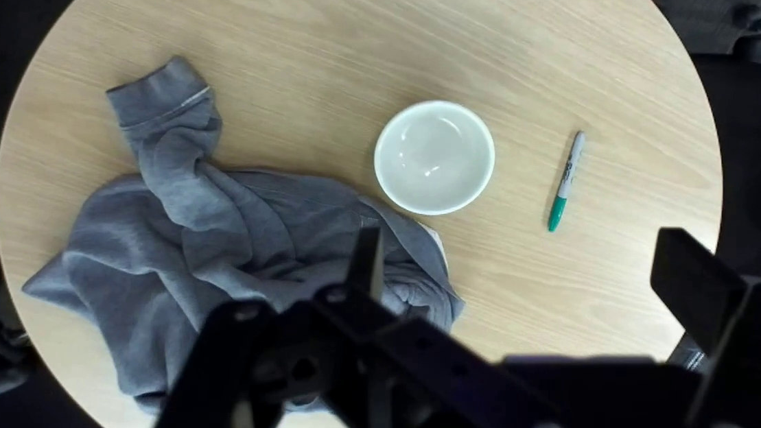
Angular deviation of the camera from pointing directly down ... 26 deg
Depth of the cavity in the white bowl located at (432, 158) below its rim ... 5.1 cm
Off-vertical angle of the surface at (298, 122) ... 90 deg
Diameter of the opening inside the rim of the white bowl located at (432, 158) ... 11.6 cm
